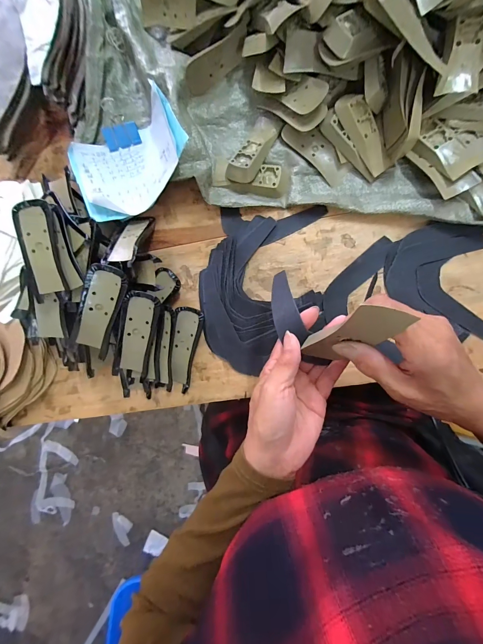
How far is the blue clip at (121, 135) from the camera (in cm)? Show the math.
Opposite edges: (104, 141), (138, 131)
Physical size ~ 5.4 cm
Size in the image = sqrt((138 - 104)**2 + (141 - 131)**2) = 35 px
Focal length ~ 270 px
Distance from the camera = focal length * physical size / size in the image = 270 * 5.4 / 35 = 41.7 cm
